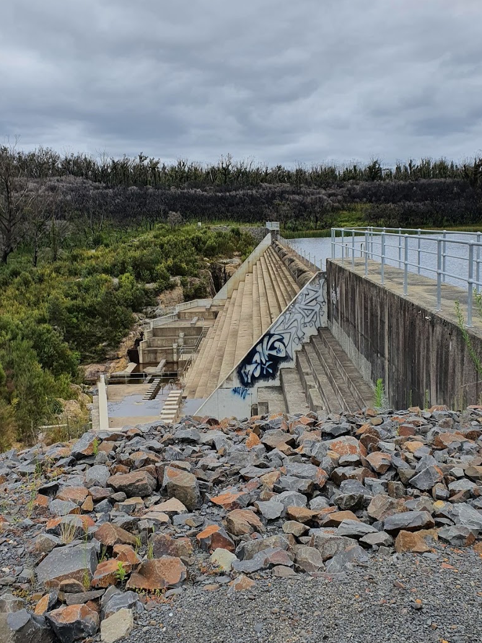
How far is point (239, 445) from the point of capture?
5.37m

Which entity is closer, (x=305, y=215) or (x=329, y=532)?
(x=329, y=532)

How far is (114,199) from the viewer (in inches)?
2373

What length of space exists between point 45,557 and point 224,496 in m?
1.27

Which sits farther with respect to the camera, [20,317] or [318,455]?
[20,317]

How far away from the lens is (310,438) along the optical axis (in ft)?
16.8

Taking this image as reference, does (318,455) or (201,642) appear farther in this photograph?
(318,455)

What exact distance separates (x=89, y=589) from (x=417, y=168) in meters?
75.5

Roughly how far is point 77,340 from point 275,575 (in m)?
21.7

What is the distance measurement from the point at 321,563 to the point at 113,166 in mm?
72865

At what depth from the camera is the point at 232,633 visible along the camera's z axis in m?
2.48

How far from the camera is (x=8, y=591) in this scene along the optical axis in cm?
308

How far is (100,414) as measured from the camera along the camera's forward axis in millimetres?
13207

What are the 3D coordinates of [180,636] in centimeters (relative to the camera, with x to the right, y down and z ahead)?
(-26, 137, 250)

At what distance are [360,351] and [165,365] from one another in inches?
503

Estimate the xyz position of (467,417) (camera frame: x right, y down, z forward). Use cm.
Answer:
(207, 87, 507)

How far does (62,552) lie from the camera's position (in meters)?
3.25

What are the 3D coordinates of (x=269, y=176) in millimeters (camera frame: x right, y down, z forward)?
(3852, -19809, 74876)

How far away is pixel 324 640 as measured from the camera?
2.35 m

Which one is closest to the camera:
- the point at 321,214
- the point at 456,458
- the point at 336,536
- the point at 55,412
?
the point at 336,536

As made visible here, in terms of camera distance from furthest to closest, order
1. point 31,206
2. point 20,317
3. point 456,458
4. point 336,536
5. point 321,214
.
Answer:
1. point 321,214
2. point 31,206
3. point 20,317
4. point 456,458
5. point 336,536

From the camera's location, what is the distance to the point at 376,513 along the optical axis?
11.5ft

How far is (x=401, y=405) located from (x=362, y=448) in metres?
4.00
